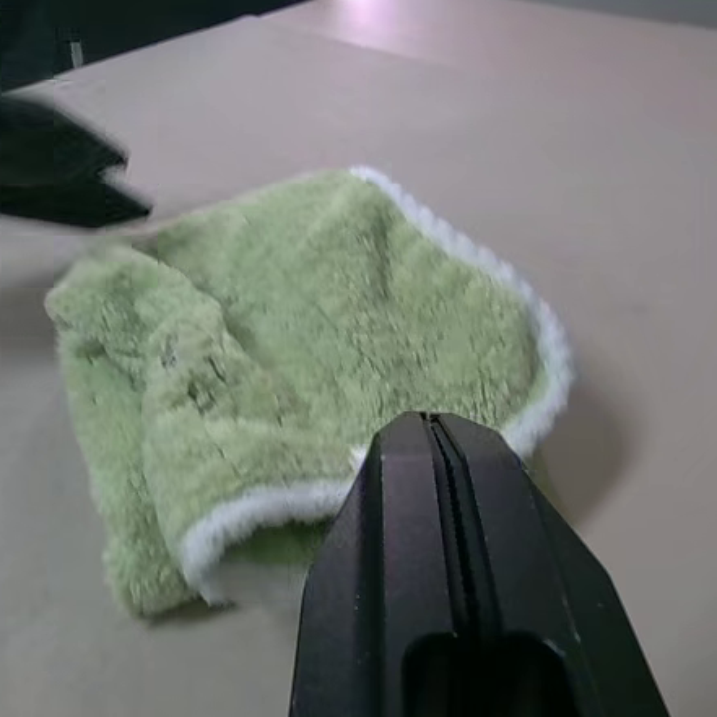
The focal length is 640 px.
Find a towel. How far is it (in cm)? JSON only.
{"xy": [262, 434], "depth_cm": 13.7}
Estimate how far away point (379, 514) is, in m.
0.07
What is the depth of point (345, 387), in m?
0.18
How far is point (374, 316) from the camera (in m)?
0.19
